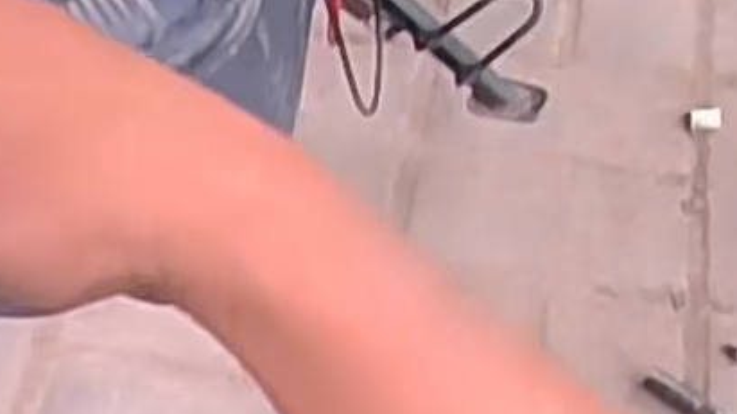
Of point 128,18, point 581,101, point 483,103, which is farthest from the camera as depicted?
point 581,101

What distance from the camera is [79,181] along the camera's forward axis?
10.63 inches

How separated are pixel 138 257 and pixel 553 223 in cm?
66.9

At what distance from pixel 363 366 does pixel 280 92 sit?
15.22 inches

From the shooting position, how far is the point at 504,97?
0.88 m

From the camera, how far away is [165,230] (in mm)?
269

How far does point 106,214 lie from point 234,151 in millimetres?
28

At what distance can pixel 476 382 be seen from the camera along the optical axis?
26.1 cm

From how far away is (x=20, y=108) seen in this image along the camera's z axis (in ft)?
0.89

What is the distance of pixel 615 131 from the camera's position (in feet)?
3.17

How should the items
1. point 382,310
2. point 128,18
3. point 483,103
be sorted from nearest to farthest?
point 382,310, point 128,18, point 483,103

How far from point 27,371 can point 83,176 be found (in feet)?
1.98

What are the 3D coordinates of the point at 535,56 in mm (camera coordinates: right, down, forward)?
(124, -112, 1017)

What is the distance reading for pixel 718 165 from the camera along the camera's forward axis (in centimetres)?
94.3

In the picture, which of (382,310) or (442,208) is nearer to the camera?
(382,310)

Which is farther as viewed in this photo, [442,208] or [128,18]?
[442,208]

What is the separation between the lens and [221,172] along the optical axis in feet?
0.90

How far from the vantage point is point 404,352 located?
263 millimetres

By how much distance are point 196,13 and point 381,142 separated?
0.38 meters

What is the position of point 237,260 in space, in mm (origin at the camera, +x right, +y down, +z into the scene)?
(-26, 10, 268)

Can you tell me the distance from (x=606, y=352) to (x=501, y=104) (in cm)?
17.2

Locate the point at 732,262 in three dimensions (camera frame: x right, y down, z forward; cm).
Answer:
(23.7, 3.6, 89.3)
